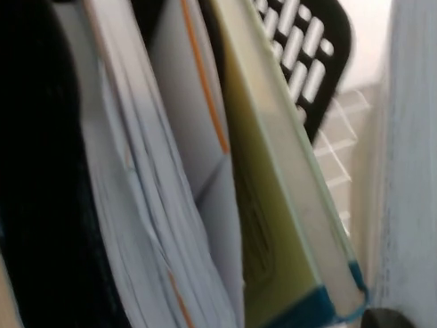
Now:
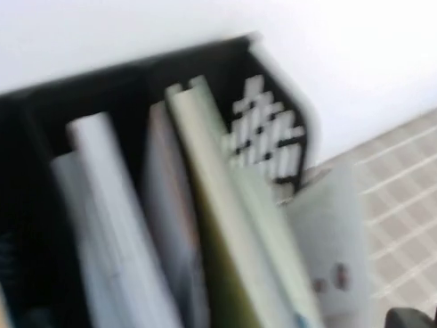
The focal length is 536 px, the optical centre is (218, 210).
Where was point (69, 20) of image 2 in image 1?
out of view
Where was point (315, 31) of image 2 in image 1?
out of view
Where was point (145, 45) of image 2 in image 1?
out of view
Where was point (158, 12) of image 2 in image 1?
out of view
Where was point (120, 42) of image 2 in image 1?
out of view
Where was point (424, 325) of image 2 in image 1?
on the gripper
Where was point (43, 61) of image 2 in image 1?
out of view
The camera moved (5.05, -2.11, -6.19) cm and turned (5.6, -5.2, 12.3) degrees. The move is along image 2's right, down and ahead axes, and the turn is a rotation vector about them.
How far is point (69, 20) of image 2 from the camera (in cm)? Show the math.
Match in image 1: out of view, so can't triangulate
Depth by eye ≈ 33.9 cm
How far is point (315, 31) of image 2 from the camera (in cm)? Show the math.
Match in image 1: out of view, so can't triangulate
Depth by eye ≈ 48.7 cm
